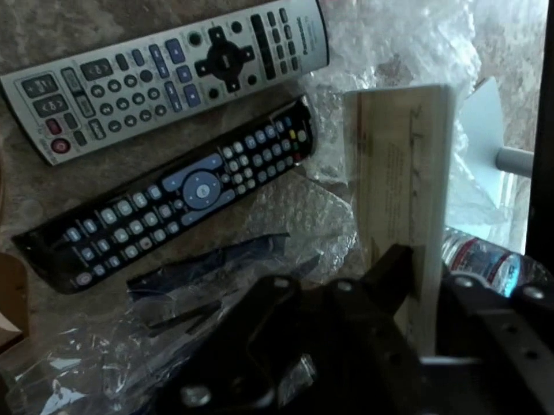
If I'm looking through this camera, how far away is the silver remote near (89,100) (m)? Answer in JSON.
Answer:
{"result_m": 0.230}
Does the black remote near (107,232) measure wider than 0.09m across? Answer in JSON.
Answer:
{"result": false}
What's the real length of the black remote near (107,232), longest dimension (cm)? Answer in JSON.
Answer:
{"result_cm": 19.4}
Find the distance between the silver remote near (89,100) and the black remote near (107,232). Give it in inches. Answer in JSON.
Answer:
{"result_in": 2.9}
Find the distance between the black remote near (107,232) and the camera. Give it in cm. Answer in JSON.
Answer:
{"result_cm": 24.4}
